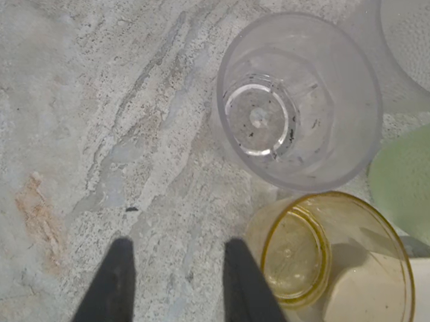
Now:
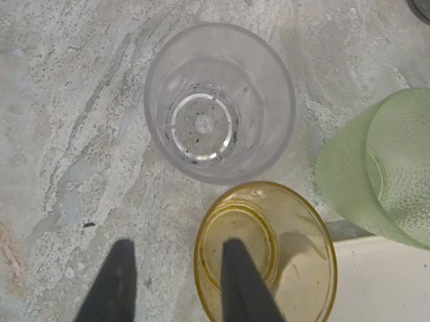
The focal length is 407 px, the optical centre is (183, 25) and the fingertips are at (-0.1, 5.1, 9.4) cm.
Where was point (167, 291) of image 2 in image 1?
[209, 288]
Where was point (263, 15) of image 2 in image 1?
[328, 7]
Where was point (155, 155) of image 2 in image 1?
[205, 144]
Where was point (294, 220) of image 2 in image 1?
[355, 233]
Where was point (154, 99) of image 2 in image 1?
[226, 88]
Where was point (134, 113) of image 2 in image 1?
[184, 97]
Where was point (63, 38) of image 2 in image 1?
[114, 9]
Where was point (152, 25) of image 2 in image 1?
[209, 5]
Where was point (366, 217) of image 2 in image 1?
out of view
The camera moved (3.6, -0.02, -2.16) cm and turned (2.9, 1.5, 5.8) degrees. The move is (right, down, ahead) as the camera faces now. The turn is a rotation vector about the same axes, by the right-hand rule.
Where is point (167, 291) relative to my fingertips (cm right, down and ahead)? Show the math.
Match in image 1: (209, 288)
Lens distortion: small
Without the rotation = (209, 288) rotated by (-2.9, -1.5, -5.8) degrees = (227, 314)
Disparity in x = 227 - 167 = 60 px
Pixels from centre = 227 - 183 = 44 px
Depth = (focal length * move right - pixels from centre * move ahead) / disparity = (407 * 3.6 - 44 * (-2.16)) / 60 = (1465.2 - (-95.04)) / 60 = 1560.24 / 60 = 26.0 cm
Right of the camera ~ -1.0 cm
Down from the camera ~ 15.9 cm
Offset = (right, down, depth) - fingertips = (-1.0, 15.9, 26.0) - (-0.1, 5.1, 9.4) = (-0.9, 10.8, 16.6) cm
Would closing now pinch that exact spot? no
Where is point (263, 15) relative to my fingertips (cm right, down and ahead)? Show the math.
Match in image 1: (328, 7)
Lens distortion: small
Without the rotation = (328, 7) rotated by (-2.9, -1.5, -5.8) degrees = (314, 14)
Disparity in x = 314 - 263 = 51 px
Pixels from centre = 314 - 183 = 131 px
Depth = (focal length * move right - pixels from centre * move ahead) / disparity = (407 * 3.6 - 131 * (-2.16)) / 51 = (1465.2 - (-282.96)) / 51 = 1748.16 / 51 = 34.3 cm
Right of the camera = (x - centre x) * depth / focal length = (263 - 183) * 34.3 / 407 = 6.7 cm
Down from the camera = (y - centre y) * depth / focal length = (15 - 25) * 34.3 / 407 = -0.8 cm
Offset = (right, down, depth) - fingertips = (6.7, -0.8, 34.3) - (-0.1, 5.1, 9.4) = (6.8, -5.9, 24.9) cm
Would closing now pinch that exact spot? no
